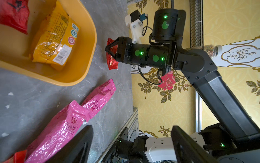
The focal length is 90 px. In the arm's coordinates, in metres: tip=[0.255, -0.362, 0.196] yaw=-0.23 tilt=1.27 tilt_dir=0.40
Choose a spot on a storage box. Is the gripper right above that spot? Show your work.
Storage box: pixel (87, 46)
Where the gripper would land: (32, 114)
Error right in the picture ≈ 0.062 m
Error up in the picture ≈ 0.139 m
Picture right, in the arm's axes = (cos(yaw), sin(yaw)) = (cos(-0.23), sin(-0.23)) = (0.974, -0.228)
Picture up, in the arm's axes = (-sin(yaw), cos(yaw)) = (0.228, 0.974)
Move = error right · picture right + error up · picture up = 0.062 · (0.974, -0.228) + 0.139 · (0.228, 0.974) = (0.092, 0.121) m
Goal = tip + move = (0.255, -0.362) + (0.092, 0.121) = (0.347, -0.241) m
Distance to move = √(0.092² + 0.121²) = 0.152 m
Lined up (within 0.02 m)? 0.152 ≥ 0.02, so no
